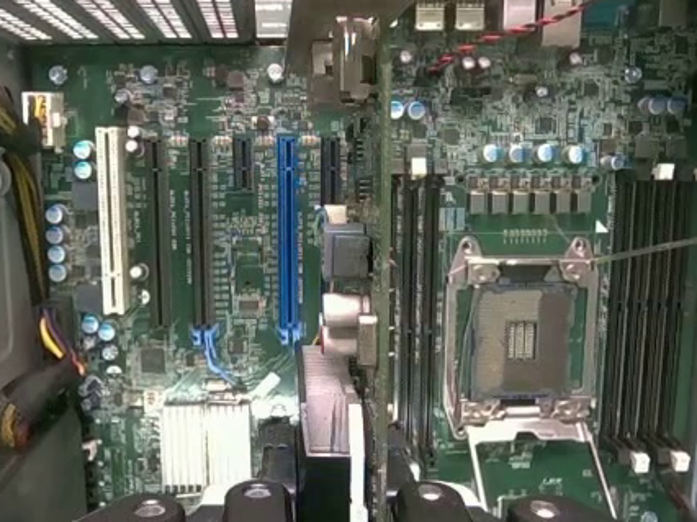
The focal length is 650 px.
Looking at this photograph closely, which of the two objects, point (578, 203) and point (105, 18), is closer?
point (105, 18)

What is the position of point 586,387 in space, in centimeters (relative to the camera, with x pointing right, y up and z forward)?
(12.0, -6.4, 33.7)

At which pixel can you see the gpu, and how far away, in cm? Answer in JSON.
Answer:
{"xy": [329, 411], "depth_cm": 13.4}

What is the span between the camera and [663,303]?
1.100 feet

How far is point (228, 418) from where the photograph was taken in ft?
1.027

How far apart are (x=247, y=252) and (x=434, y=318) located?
0.097 m

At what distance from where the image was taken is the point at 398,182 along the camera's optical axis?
308 millimetres

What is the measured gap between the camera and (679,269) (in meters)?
0.333

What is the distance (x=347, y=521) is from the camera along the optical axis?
0.122 meters

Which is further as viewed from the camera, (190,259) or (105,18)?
(190,259)

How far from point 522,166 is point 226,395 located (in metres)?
0.182

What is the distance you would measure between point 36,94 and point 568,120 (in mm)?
244

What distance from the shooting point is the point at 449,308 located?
0.323 meters

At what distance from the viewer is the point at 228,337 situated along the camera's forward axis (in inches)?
12.27

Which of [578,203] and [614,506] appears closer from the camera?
[578,203]

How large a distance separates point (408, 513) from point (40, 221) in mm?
241

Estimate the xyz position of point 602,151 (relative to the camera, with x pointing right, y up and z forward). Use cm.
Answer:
(12.2, 5.3, 32.2)

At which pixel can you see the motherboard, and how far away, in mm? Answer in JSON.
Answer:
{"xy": [247, 264], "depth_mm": 308}

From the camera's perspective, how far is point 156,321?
301 mm
